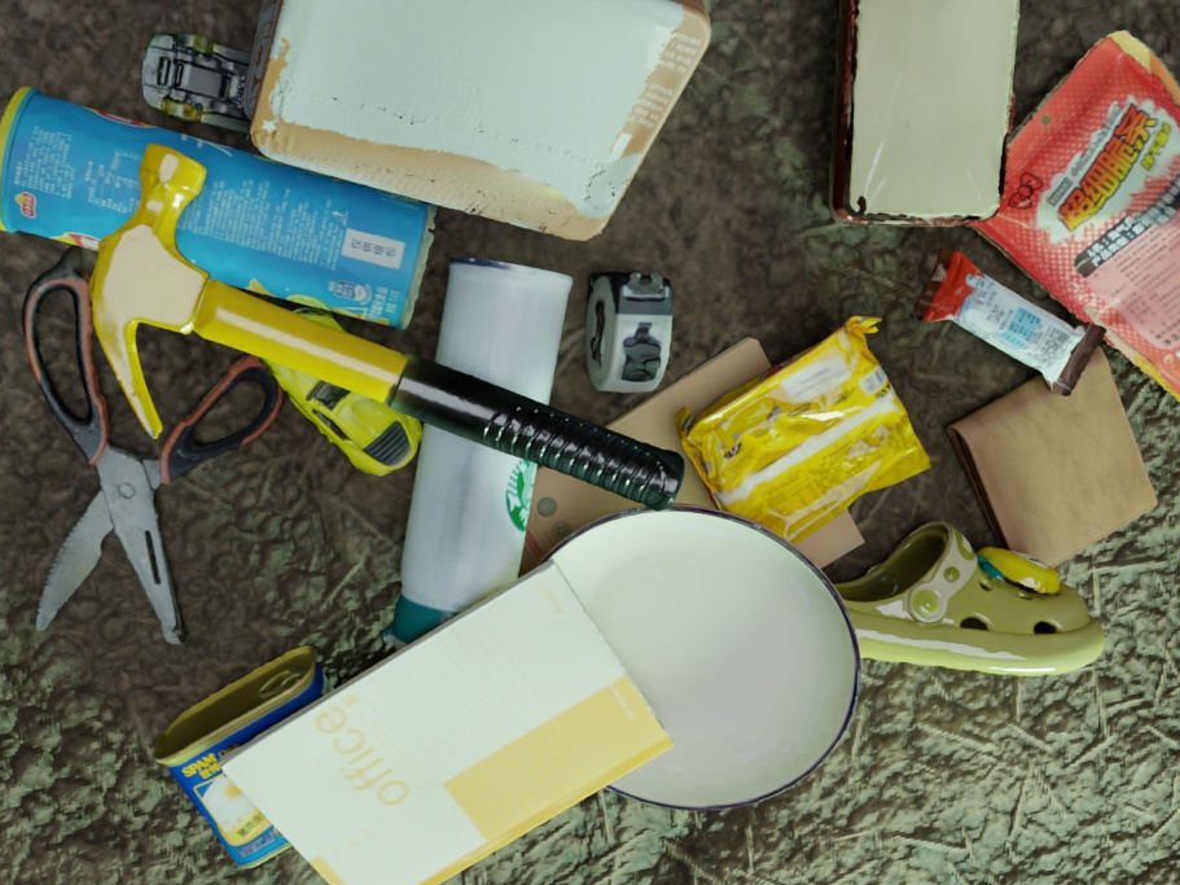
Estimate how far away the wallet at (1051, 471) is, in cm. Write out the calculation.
Opposite edges: (1021, 384), (1095, 543)
Physical span parallel to the image plane ~ 10.6 cm
Span in pixels = sqrt((1095 - 1021)**2 + (543 - 384)**2) = 175 px
Focal length ~ 1190 px
Depth = focal length * physical span / span in pixels = 1190 * 10.6 / 175 = 72.1 cm
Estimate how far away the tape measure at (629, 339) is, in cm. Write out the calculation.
Opposite edges: (628, 271), (628, 393)
Physical span parallel to the image plane ~ 6.6 cm
Span in pixels = 393 - 271 = 122 px
Depth = focal length * physical span / span in pixels = 1190 * 6.6 / 122 = 64.4 cm
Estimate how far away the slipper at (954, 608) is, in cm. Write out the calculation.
Opposite edges: (836, 588), (1096, 618)
Physical span parallel to the image plane ~ 15.2 cm
Span in pixels = sqrt((1096 - 836)**2 + (618 - 588)**2) = 262 px
Depth = focal length * physical span / span in pixels = 1190 * 15.2 / 262 = 69.0 cm
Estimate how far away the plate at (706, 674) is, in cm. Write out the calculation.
Opposite edges: (549, 556), (841, 738)
Physical span parallel to the image plane ~ 19.3 cm
Span in pixels = sqrt((841 - 549)**2 + (738 - 556)**2) = 344 px
Depth = focal length * physical span / span in pixels = 1190 * 19.3 / 344 = 66.8 cm
